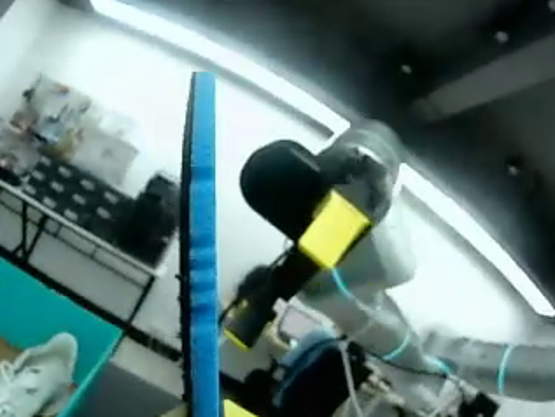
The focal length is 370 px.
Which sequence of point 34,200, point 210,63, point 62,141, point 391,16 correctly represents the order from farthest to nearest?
point 210,63 → point 62,141 → point 391,16 → point 34,200

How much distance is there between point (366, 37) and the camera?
9.731 ft

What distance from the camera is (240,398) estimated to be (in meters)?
2.84

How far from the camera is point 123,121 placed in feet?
9.78

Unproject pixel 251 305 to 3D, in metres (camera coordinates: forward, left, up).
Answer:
(0.258, 0.018, -0.069)

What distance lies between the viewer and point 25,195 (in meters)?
2.33

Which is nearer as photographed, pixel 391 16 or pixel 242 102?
pixel 391 16

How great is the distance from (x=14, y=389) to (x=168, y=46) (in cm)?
338.5

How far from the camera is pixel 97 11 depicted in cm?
301.7

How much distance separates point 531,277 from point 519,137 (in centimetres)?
144.7

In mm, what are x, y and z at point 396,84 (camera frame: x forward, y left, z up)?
(3148, -1111, 1143)

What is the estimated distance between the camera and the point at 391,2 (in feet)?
7.97

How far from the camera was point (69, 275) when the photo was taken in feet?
9.24

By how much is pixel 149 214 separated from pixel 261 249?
105.1cm

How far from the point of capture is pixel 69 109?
2877 millimetres

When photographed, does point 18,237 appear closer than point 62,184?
No

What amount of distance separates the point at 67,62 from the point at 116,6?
30.38 inches

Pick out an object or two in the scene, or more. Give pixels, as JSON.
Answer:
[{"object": "insole", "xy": [202, 289]}]
